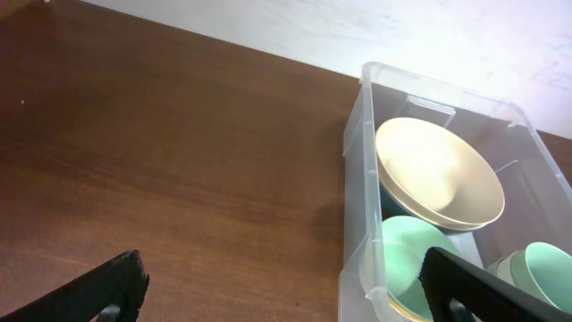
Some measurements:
<question>Does the pale green bowl at 412,235 lie left or right of the jaws?
(1) left
(2) right</question>
<answer>2</answer>
<question>What distance along the pointing axis separates the jaws from the pale green bowl at 412,235?
(1) 21.7 centimetres
(2) 4.4 centimetres
(3) 12.7 centimetres
(4) 7.5 centimetres</question>
<answer>1</answer>
